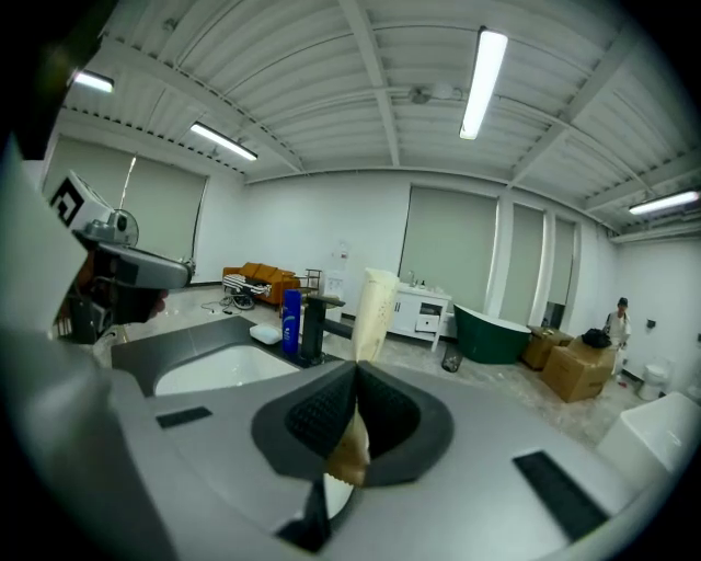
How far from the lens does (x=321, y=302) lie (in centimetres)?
40.3

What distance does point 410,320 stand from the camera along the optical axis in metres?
2.194

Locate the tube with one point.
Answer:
[374, 310]

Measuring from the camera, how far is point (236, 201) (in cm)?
365.5

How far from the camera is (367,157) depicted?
8.601 feet

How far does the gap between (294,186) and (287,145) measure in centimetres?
100.4

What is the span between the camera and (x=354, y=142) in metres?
2.265

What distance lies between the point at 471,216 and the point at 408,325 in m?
2.171

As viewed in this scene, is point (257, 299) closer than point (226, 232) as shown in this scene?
Yes

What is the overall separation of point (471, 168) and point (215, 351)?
351.7 cm

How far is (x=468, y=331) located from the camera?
1.958 m

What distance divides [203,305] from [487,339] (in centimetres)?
441.8

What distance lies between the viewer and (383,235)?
9.279 ft

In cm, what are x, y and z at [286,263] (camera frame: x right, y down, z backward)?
(-148.6, -32.1, -345.3)

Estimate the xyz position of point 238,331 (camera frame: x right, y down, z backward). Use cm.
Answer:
(-40.3, 18.5, -49.1)

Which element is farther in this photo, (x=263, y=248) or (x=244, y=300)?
(x=263, y=248)

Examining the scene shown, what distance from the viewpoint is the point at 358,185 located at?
2914 mm

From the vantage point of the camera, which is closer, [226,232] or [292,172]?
[292,172]
